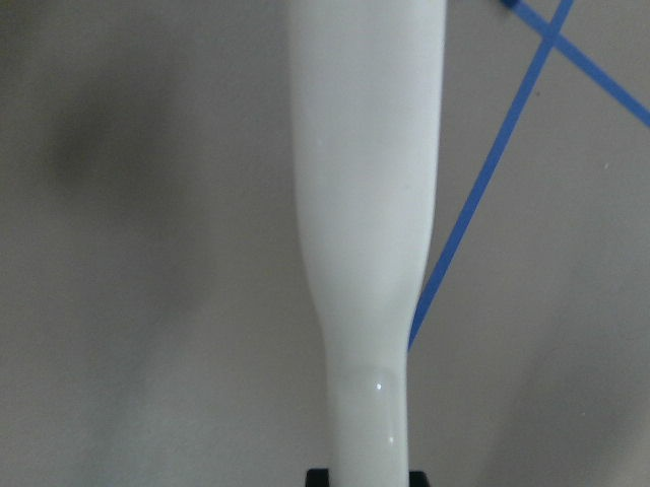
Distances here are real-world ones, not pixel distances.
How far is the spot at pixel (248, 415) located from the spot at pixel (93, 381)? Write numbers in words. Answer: Nine centimetres.
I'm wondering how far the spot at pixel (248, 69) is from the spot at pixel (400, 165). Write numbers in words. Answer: Sixteen centimetres.
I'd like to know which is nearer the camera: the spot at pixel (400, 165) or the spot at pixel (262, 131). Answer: The spot at pixel (400, 165).
